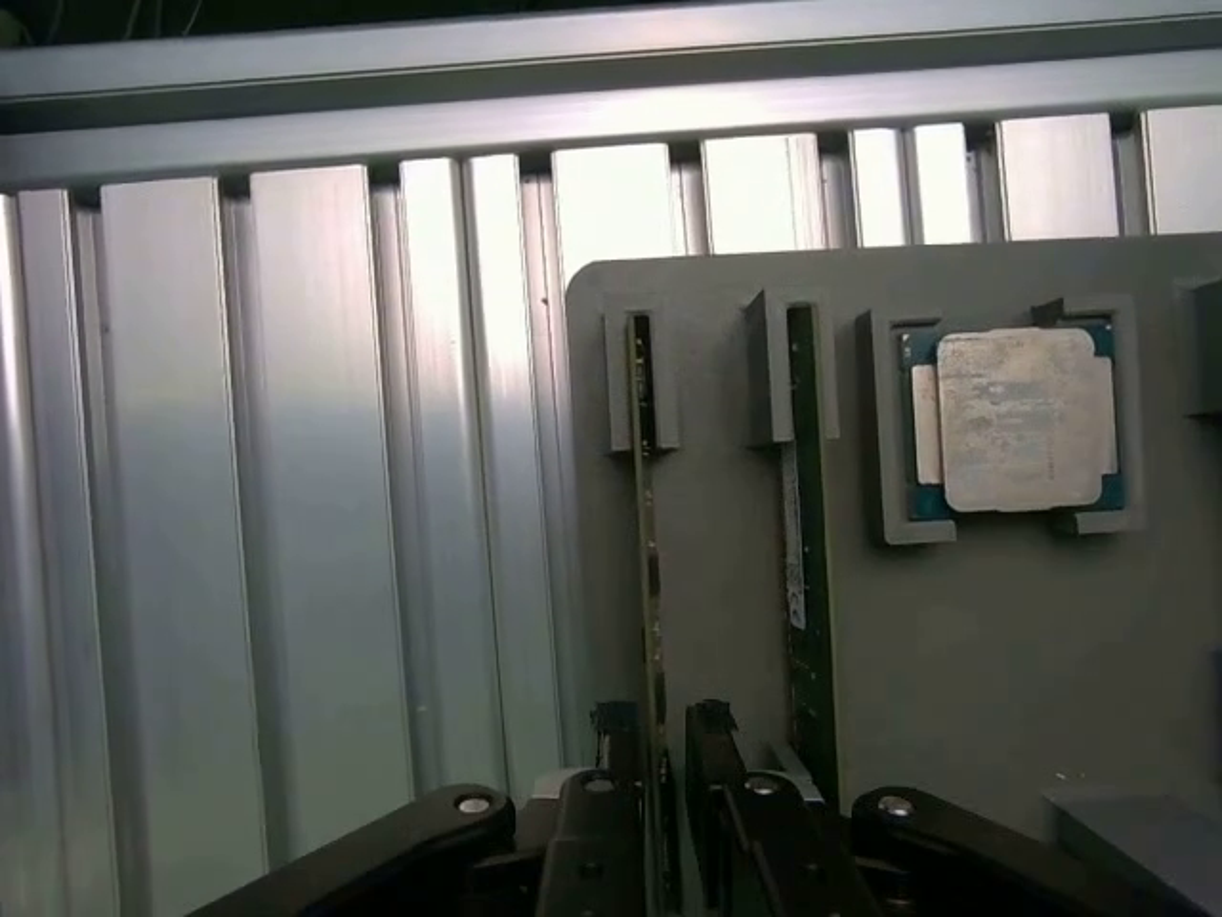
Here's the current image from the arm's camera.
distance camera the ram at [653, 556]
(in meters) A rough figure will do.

0.18 meters

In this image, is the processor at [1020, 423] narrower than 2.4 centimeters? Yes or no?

no

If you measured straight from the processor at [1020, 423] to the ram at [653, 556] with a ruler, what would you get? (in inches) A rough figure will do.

4 inches

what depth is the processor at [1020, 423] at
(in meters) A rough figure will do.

0.18 meters

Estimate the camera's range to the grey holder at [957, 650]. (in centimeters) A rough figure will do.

19 centimeters

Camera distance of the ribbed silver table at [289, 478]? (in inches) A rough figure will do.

8 inches

